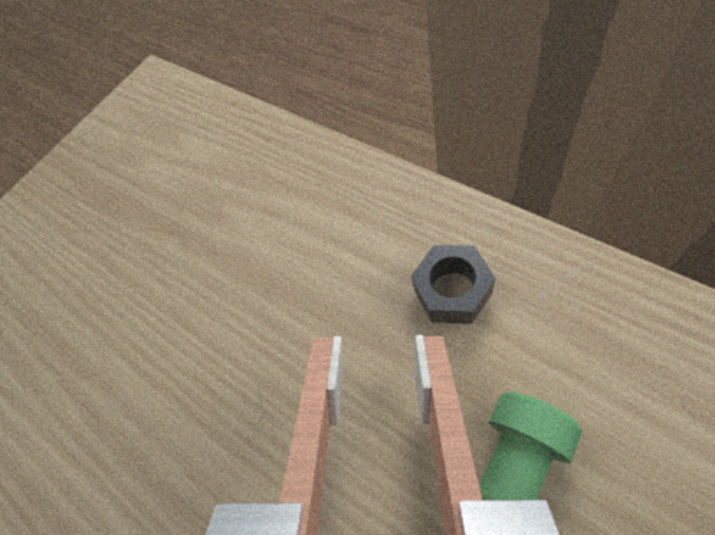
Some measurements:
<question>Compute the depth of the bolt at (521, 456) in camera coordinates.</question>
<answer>11.5cm.</answer>
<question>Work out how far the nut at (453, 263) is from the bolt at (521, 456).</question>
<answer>7.1cm.</answer>
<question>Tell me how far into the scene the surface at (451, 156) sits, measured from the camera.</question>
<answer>70.4cm.</answer>
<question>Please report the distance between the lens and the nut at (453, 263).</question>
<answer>15.9cm.</answer>
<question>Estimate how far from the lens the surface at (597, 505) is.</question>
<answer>12.2cm.</answer>
